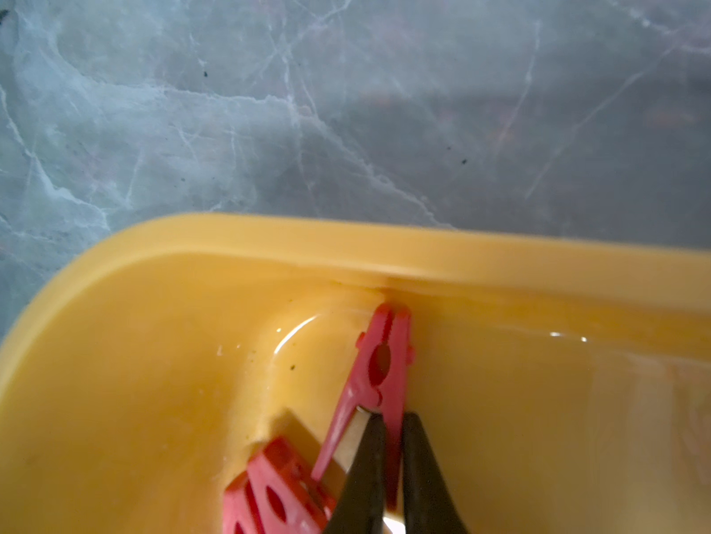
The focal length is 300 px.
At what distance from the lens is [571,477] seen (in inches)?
3.14

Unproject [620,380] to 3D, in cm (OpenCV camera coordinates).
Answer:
(7.3, 2.9, 7.7)

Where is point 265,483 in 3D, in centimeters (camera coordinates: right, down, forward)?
(-2.8, 6.4, 10.0)

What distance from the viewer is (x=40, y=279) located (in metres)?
0.154

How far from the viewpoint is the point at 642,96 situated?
81 mm

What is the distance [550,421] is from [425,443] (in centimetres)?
3.8

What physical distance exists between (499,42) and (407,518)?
13.1 cm

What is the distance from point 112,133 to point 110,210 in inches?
1.31

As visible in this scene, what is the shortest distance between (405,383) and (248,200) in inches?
3.39

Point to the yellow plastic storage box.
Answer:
[406, 245]

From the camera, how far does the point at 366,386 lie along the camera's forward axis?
0.294ft

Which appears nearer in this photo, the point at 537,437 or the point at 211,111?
the point at 537,437

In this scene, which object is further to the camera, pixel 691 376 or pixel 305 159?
pixel 305 159

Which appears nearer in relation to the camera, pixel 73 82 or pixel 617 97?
pixel 617 97

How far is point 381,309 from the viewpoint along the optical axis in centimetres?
9.5

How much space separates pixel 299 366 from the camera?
0.109 meters

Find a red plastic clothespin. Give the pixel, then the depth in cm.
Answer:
[380,366], 9.3 cm

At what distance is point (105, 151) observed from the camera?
14.6 centimetres

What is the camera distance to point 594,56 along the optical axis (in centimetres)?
8.5
